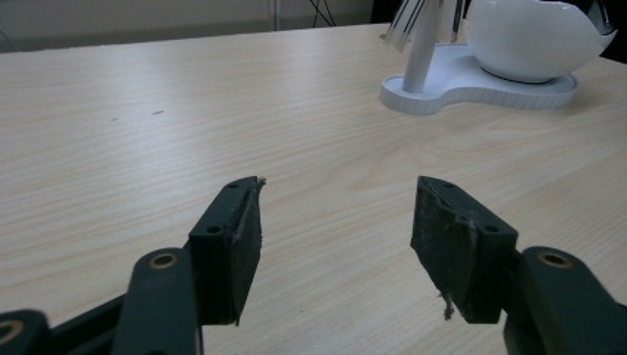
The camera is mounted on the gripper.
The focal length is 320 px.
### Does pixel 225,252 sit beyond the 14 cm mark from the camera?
no

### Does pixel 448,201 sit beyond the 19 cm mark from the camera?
no

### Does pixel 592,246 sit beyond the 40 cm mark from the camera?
no

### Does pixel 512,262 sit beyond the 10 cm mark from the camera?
no

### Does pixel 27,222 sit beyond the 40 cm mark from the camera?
no

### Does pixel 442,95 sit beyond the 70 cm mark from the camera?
no

